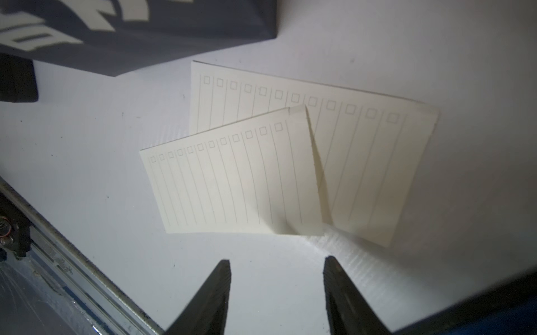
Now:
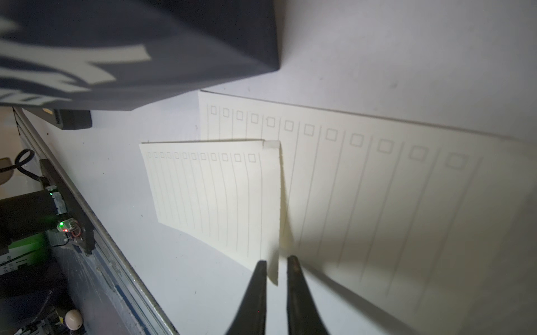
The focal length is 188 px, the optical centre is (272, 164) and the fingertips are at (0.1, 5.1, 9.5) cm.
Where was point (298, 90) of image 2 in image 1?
[285, 64]
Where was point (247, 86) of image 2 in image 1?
[239, 58]
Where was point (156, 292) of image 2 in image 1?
[122, 283]
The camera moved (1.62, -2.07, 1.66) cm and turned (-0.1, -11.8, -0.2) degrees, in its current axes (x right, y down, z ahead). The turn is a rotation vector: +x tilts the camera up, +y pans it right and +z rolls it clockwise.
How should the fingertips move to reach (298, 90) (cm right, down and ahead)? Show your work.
In image 1: (285, 64)
Lens distortion: small, but non-square pixels can throw off triangulation
Estimated depth ≈ 8.0 cm
Right of the camera ≈ 1.1 cm
Down from the camera ≈ -2.9 cm
From the fingertips = (right, down, depth) − fingertips = (1.1, -2.9, 8.0) − (0.1, 5.1, 9.5) = (1.0, -8.0, -1.5) cm
Between the fingers? no
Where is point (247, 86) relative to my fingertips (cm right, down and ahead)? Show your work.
In image 1: (239, 58)
Lens distortion: small
Without the rotation = (239, 58) rotated by (0.1, 11.8, 0.2) degrees = (278, 59)
Shift in x = 278 − 247 = 31 px
Pixels from centre = 278 − 272 = 6 px
Depth = (focal length × move right − pixels from centre × move ahead) / shift = (188 × 1.62 − 6 × 1.66) / 31 = (304.56 − 9.96) / 31 = 294.6 / 31 = 9.5 cm
Right of the camera ≈ -1.3 cm
Down from the camera ≈ -3.7 cm
From the fingertips = (right, down, depth) − fingertips = (-1.3, -3.7, 9.5) − (0.1, 5.1, 9.5) = (-1.4, -8.8, 0.0) cm
Between the fingers? no
